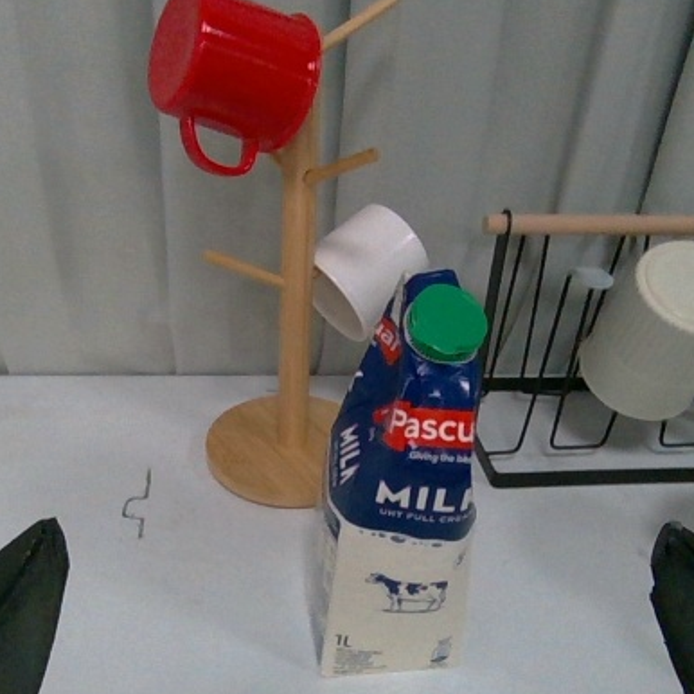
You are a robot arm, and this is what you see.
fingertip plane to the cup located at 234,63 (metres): 0.30
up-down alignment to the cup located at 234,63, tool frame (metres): up by 0.03
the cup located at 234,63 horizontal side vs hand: left
